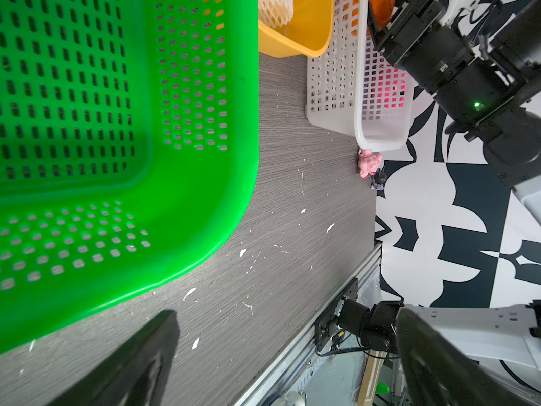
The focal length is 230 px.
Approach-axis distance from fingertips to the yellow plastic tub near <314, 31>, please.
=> 10.4in
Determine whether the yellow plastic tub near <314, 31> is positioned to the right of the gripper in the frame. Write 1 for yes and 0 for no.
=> 1
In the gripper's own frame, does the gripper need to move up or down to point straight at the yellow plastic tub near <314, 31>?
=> up
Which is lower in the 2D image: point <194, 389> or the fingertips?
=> point <194, 389>
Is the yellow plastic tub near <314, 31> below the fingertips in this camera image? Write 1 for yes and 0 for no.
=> 0
